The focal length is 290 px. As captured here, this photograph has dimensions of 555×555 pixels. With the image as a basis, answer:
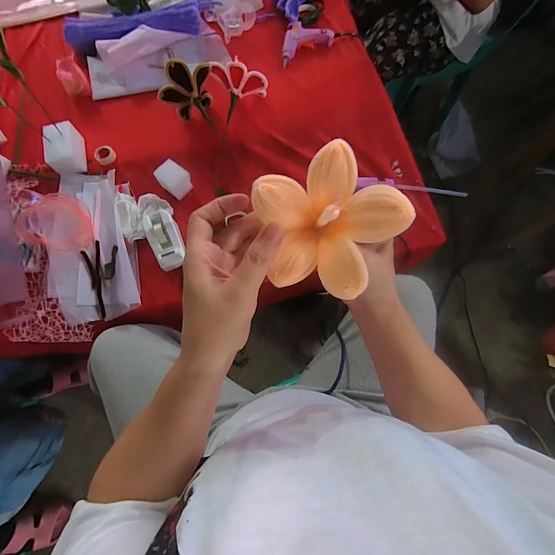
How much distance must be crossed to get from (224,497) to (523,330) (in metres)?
1.223

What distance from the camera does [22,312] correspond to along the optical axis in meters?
0.504

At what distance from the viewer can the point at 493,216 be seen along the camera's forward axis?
113.5 centimetres

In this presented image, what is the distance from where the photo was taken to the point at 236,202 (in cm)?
25.0

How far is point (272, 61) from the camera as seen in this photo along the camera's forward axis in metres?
0.672

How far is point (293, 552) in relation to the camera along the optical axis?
167 millimetres

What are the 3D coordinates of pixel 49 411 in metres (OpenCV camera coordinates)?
(-0.535, 0.315, 0.685)

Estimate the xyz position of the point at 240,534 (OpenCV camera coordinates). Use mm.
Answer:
(-22, 154, 175)

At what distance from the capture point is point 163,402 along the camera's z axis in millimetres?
243

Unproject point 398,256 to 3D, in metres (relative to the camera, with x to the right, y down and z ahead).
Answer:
(0.232, -0.041, 0.562)

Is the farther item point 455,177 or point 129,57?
point 455,177

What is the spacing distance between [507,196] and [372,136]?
83.8cm

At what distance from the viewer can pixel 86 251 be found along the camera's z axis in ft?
1.739

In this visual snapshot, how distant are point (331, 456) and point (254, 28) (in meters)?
0.882

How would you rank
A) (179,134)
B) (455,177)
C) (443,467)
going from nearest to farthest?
(443,467), (179,134), (455,177)

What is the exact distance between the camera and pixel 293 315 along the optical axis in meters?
0.978

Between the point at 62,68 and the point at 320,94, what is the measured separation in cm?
53.2

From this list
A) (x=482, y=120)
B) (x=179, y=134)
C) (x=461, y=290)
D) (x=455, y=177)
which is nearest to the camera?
(x=179, y=134)

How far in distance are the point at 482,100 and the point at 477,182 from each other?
0.702 m

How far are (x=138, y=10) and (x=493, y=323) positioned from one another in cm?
137.5

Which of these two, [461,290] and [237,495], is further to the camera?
[461,290]

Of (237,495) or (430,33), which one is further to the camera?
(430,33)

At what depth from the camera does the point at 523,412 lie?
3.090ft
